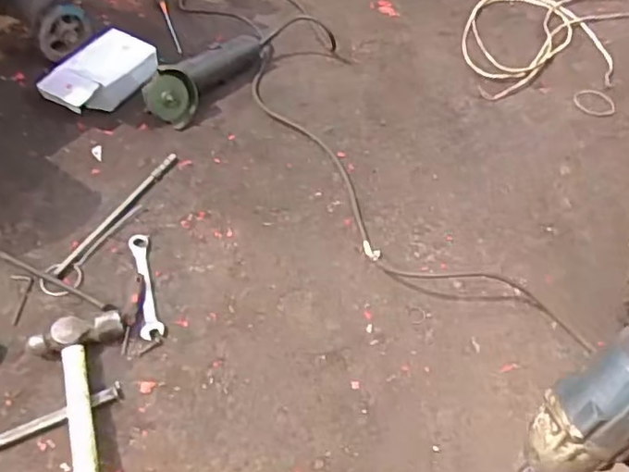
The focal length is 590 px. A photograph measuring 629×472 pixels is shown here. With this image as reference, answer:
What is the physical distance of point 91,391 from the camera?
75.2 centimetres

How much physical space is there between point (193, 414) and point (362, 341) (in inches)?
9.80

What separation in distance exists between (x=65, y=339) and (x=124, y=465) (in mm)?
182

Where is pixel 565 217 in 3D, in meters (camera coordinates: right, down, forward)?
(0.424, -0.030, 1.002)

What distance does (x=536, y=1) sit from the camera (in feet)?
4.567

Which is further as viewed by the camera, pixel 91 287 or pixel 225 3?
pixel 225 3

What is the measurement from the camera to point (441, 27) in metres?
1.332

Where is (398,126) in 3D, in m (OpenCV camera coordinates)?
(0.159, -0.208, 1.124)

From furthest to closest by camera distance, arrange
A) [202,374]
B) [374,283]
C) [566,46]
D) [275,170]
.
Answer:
[566,46] > [275,170] > [374,283] > [202,374]

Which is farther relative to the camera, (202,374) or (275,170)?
(275,170)

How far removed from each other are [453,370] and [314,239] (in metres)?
0.289

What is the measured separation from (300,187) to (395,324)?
301 mm

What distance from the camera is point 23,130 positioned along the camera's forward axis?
1.052 metres

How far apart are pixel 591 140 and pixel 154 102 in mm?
800

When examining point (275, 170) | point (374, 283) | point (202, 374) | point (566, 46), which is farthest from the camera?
point (566, 46)

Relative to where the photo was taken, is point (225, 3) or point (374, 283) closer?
point (374, 283)

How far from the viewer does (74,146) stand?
3.433 ft

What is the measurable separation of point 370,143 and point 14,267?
2.045ft

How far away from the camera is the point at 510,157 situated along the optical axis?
1.090 m

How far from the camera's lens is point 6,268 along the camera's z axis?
2.863ft

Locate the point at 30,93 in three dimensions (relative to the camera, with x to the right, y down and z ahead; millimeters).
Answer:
(-529, -264, 1103)

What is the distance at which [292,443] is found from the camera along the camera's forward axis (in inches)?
29.27

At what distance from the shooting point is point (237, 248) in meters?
0.912
